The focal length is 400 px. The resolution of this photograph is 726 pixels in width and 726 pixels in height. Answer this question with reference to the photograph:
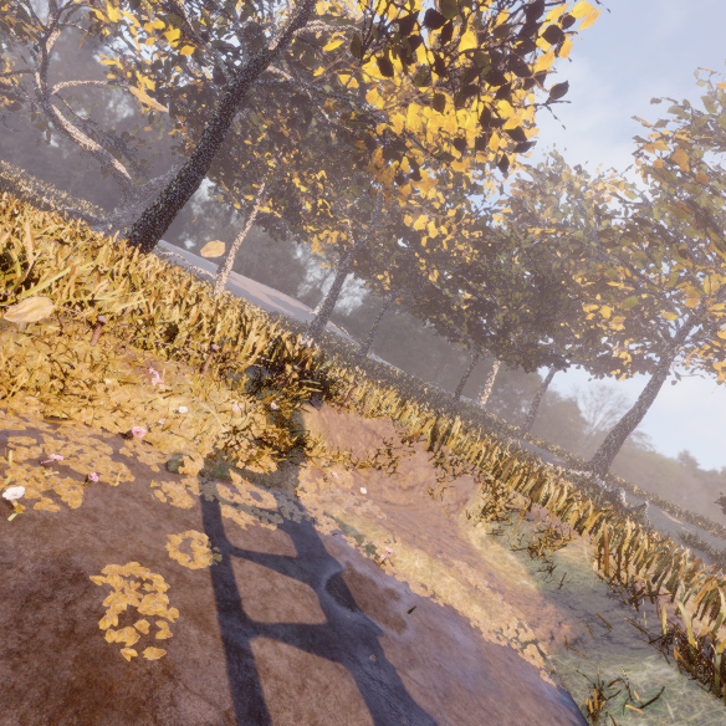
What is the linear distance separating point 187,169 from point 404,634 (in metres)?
19.4

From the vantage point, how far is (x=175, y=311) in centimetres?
991

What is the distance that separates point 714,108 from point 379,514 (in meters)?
42.0

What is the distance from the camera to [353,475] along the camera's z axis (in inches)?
399

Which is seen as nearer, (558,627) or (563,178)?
(558,627)

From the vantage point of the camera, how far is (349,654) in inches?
172

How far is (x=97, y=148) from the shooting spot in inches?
1685

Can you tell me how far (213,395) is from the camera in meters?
8.07

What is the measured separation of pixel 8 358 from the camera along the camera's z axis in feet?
19.9

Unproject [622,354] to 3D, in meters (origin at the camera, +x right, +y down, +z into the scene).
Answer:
(28.20, -0.77, 43.05)

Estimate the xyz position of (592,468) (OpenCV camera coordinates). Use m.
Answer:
(20.41, 9.42, 34.98)

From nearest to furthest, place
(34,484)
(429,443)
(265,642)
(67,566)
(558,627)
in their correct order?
(67,566) < (265,642) < (34,484) < (558,627) < (429,443)

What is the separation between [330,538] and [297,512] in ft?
2.48

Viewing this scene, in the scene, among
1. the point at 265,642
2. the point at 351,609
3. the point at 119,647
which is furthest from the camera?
the point at 351,609

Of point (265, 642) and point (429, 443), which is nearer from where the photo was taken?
point (265, 642)

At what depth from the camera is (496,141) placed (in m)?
17.8

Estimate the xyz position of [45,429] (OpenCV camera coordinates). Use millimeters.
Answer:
(-4377, 932, 5498)

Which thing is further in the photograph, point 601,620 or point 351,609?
point 601,620

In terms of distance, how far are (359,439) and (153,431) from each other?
565 centimetres

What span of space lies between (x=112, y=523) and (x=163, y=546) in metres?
0.60

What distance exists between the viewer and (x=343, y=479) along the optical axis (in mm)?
9531

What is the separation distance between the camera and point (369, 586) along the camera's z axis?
19.8 ft

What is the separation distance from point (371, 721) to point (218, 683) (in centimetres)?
153
